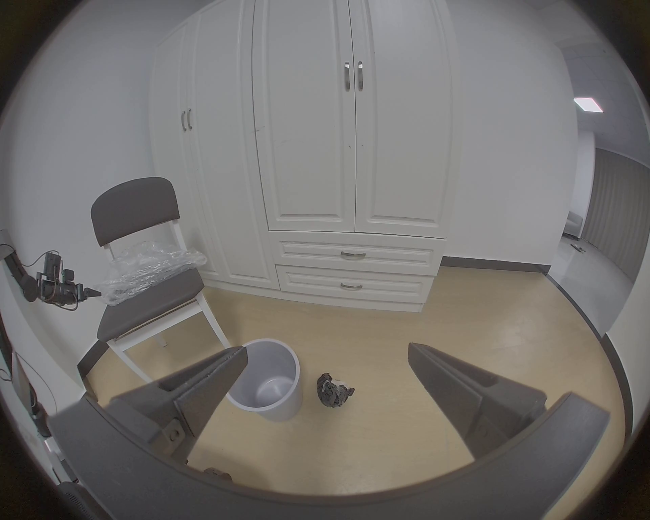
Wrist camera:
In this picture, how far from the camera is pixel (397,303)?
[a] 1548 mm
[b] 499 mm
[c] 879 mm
c
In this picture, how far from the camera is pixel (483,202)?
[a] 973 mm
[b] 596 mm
a
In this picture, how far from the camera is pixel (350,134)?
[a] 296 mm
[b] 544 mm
b
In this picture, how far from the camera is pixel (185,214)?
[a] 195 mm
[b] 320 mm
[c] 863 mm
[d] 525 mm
c
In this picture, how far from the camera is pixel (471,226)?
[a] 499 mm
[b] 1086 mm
b
